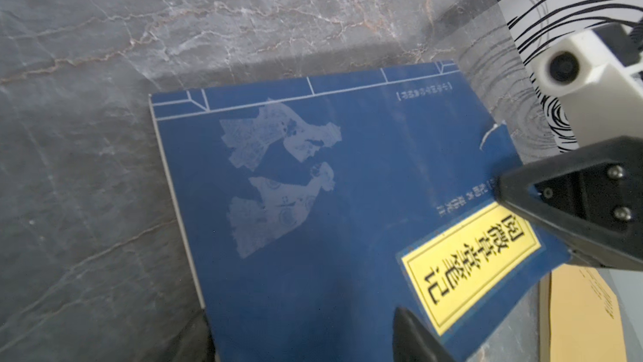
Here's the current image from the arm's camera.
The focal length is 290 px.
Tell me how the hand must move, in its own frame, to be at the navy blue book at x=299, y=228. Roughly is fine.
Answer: 0 cm to the left; 1 cm up; 3 cm forward
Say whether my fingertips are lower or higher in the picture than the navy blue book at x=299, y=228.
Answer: lower
